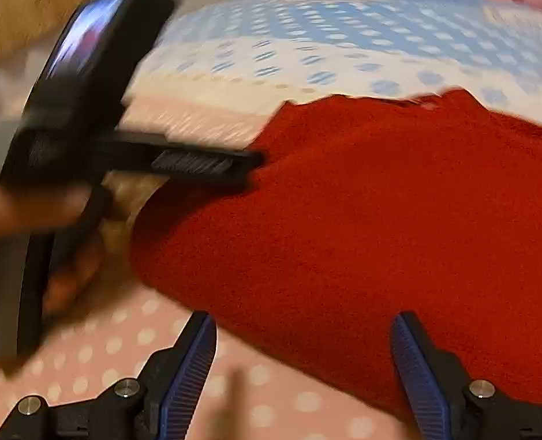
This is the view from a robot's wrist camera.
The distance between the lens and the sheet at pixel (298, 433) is 12 cm.
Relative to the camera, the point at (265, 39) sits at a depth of 50 cm.
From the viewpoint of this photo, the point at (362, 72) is 36 cm away.
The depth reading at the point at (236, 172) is 18 cm.
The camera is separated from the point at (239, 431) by 12 cm.
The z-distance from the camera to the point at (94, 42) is 14 cm.
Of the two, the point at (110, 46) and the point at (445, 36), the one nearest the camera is the point at (110, 46).
